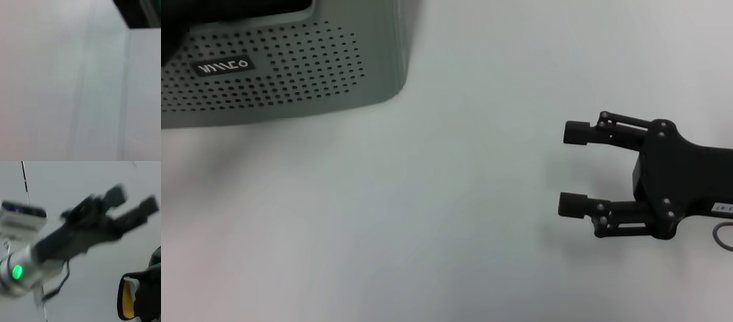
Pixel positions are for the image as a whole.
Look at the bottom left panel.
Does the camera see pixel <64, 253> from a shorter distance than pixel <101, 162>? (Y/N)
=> Y
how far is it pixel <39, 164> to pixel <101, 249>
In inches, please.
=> 8.8
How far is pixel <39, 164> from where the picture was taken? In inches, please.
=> 32.8
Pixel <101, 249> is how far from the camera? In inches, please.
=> 33.9
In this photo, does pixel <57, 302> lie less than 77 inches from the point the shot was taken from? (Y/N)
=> Y
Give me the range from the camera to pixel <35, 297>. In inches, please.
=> 32.8
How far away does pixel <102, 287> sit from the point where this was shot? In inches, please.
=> 33.9
